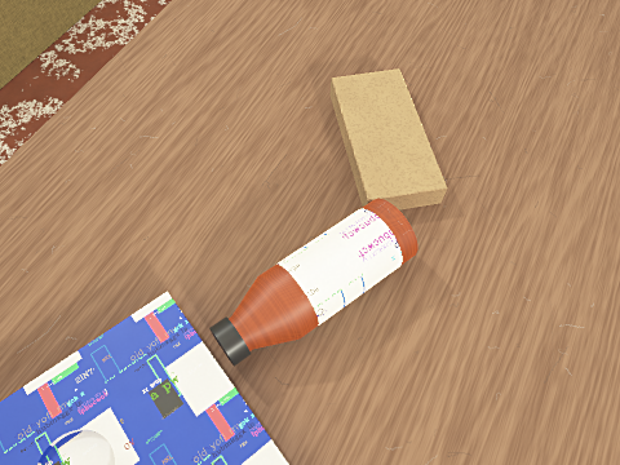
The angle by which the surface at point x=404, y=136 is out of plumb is 90 deg.
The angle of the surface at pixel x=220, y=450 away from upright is 90 deg.
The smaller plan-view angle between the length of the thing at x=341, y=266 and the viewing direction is 52 deg.
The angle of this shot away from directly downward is 30 deg.
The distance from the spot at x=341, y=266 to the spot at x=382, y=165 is 0.113 metres.
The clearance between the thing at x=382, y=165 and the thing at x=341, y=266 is 0.006 metres.
